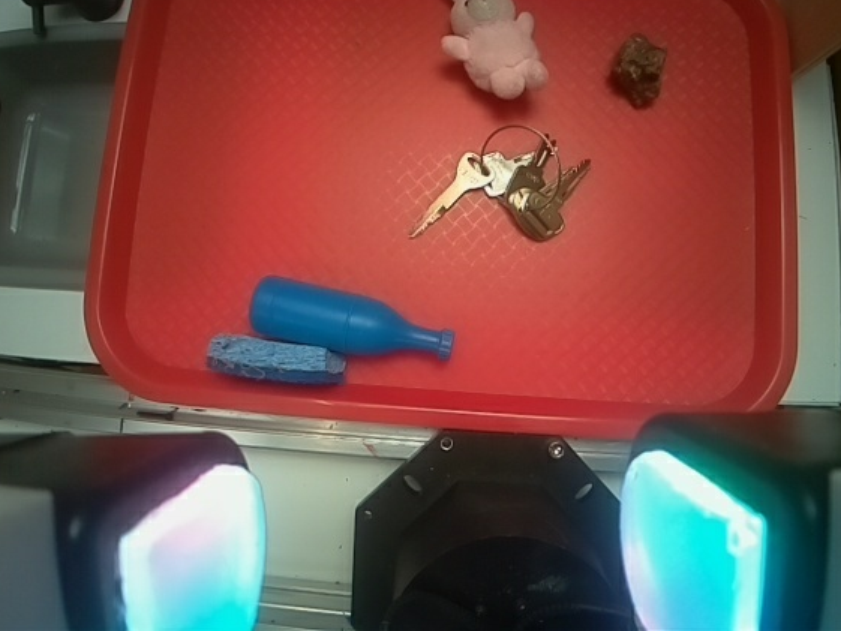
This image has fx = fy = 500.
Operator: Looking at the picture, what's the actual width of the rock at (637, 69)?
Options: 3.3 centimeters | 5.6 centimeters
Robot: 3.3 centimeters
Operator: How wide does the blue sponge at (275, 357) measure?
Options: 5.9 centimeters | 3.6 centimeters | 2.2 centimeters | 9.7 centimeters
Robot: 2.2 centimeters
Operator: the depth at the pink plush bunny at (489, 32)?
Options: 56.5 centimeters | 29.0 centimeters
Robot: 29.0 centimeters
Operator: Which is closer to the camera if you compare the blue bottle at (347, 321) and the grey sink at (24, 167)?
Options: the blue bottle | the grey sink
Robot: the blue bottle
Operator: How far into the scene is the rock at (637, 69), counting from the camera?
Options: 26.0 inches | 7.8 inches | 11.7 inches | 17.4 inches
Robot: 11.7 inches
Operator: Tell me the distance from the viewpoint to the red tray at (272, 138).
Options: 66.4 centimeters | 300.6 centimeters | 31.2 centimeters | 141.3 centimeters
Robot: 31.2 centimeters
